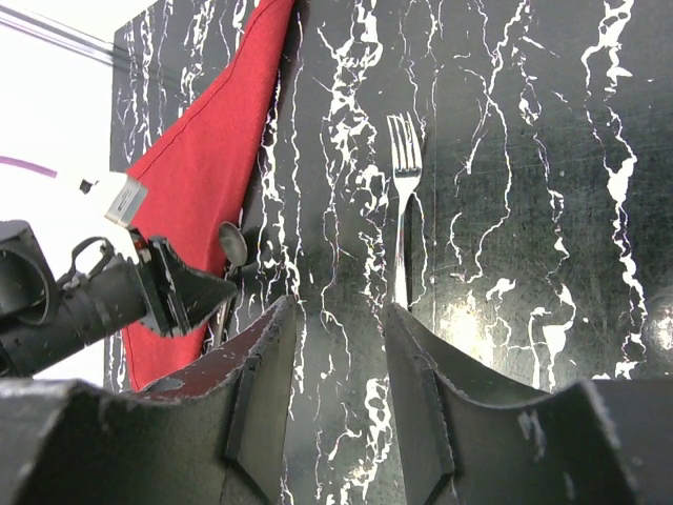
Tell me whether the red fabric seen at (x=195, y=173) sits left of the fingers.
Yes
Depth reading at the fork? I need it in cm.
About 35 cm
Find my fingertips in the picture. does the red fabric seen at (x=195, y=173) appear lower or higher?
Higher
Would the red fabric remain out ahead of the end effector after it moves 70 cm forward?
No
